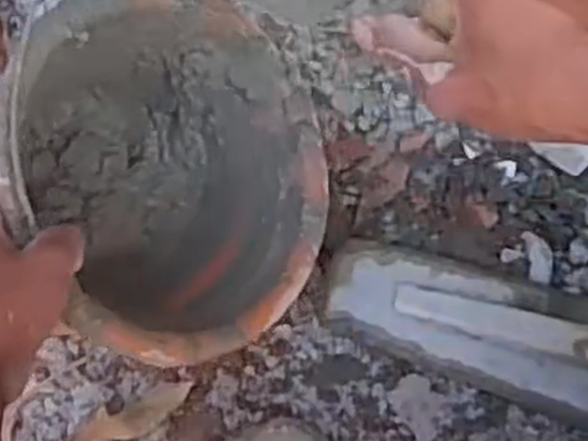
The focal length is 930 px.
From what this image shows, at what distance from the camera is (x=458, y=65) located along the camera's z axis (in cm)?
41.2

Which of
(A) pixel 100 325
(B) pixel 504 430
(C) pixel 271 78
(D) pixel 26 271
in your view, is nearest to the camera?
(D) pixel 26 271

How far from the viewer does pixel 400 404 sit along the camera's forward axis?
2.543 ft

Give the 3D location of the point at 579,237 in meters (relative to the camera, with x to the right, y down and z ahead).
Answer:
(0.253, 0.014, 0.840)

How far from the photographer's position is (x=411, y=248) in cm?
80.7

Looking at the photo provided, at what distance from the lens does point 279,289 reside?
0.699m

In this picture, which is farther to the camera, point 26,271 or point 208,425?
point 208,425

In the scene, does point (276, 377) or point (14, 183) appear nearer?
point (14, 183)

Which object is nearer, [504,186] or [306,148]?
[306,148]

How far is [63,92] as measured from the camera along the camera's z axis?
2.467 feet

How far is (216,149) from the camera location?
0.766 meters

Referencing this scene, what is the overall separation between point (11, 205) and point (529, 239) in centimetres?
47.3

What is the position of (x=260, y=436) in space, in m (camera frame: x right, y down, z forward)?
(-0.026, 0.165, 0.715)

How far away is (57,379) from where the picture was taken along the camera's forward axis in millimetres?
765

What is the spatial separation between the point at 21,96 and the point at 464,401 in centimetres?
43.7

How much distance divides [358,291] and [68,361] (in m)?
0.247

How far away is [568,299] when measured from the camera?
2.728 feet

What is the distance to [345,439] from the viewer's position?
2.502ft

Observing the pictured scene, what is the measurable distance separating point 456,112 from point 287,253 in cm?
31.3

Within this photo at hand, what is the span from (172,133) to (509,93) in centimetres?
42.6

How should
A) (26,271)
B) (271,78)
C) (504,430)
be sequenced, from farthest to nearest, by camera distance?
(504,430), (271,78), (26,271)

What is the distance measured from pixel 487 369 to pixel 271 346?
181 mm

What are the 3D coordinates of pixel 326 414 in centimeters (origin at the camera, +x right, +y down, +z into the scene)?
(2.6, 15.8, 76.8)
